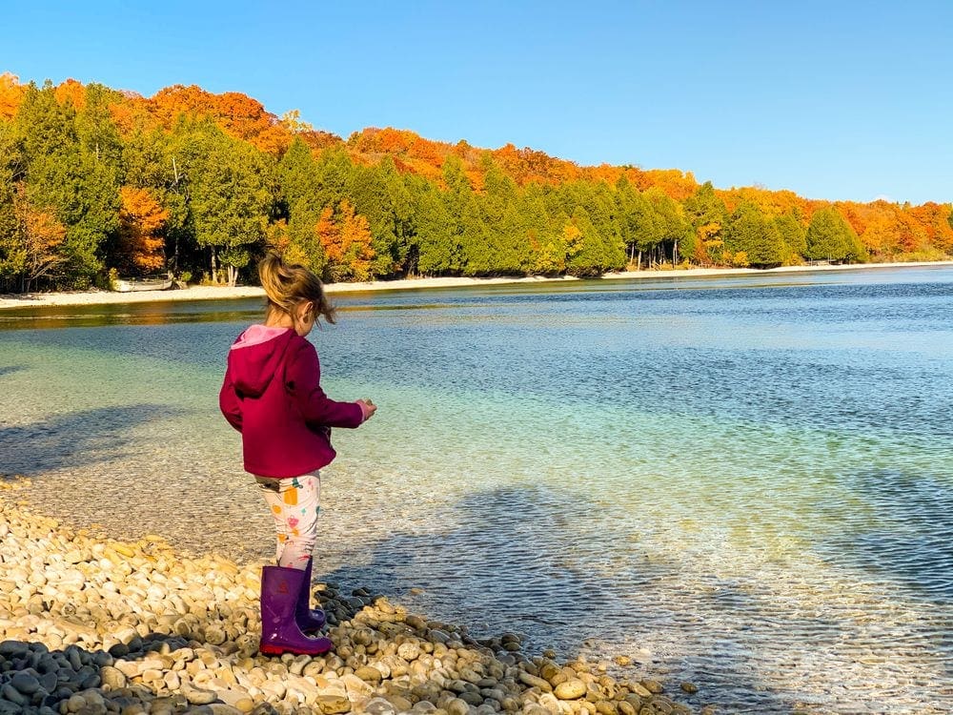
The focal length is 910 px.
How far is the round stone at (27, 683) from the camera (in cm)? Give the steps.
Edge pixels: (12, 676), (39, 690)
Real span ≈ 12.4 cm
Apparent span = √((39 − 12)² + (690 − 676)²) = 30 px
Depth = focal length × real span ÷ apparent span = 910 × 12.4 ÷ 30 = 376.1 cm
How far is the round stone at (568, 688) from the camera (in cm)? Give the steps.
Edge pixels: (555, 695), (585, 684)
Real span ≈ 15.6 cm
Apparent span = √((585 − 555)² + (695 − 684)²) = 32 px
Depth = focal length × real span ÷ apparent span = 910 × 15.6 ÷ 32 = 443.6 cm
